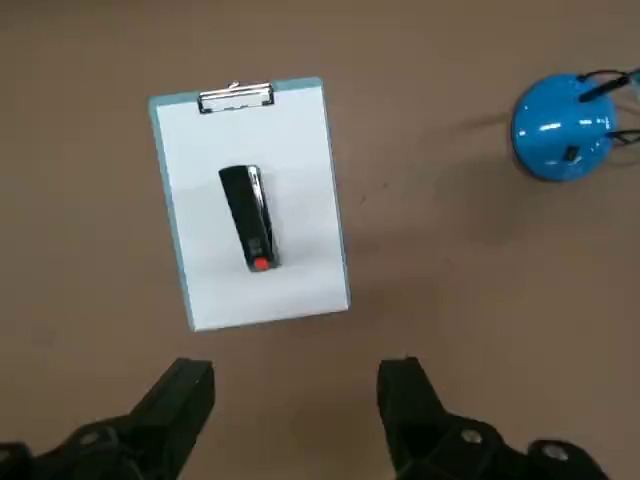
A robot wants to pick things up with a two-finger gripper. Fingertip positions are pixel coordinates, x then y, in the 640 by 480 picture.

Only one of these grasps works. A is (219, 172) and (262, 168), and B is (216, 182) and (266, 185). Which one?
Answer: B

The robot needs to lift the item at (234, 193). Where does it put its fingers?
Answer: [[229, 224], [273, 213]]

